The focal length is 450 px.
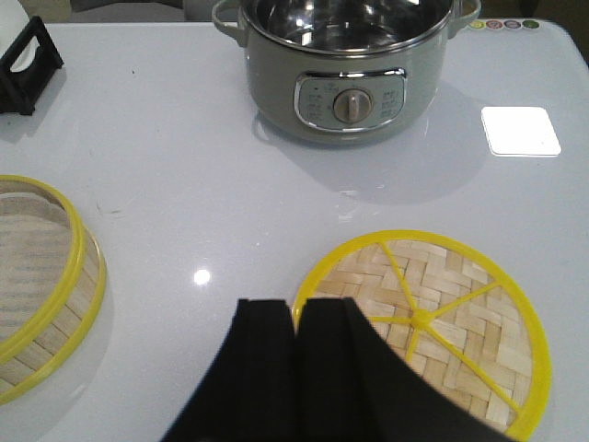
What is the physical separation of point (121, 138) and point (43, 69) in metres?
0.190

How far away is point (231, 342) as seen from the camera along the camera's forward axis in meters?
0.100

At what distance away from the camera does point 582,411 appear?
1.235 ft

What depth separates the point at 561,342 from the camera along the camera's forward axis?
41.2 cm

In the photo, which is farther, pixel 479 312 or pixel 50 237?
pixel 50 237

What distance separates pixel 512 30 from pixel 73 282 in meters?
0.709

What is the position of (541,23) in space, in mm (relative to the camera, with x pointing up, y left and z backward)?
(297, -398, -726)

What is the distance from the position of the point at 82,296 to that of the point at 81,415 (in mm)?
100

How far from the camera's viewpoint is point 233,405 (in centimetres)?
7.9

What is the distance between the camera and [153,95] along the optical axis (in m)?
0.644

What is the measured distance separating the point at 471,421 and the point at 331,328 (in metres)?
0.041

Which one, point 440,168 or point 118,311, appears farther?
point 440,168

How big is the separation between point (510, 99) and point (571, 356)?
35.2 centimetres

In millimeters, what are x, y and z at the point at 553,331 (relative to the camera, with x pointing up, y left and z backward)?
(-110, -240, -419)

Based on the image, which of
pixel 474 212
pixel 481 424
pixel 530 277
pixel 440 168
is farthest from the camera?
pixel 440 168

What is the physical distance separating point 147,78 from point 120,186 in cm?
20.8

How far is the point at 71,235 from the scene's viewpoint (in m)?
0.412

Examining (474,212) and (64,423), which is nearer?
(64,423)

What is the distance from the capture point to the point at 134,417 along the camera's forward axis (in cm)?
38.1

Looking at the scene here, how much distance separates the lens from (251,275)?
46.1 cm

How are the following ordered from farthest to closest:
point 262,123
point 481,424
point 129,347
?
point 262,123
point 129,347
point 481,424

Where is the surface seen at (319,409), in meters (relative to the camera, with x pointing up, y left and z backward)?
(-0.036, -0.005, -0.082)

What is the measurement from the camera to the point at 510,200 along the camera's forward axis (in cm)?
51.0
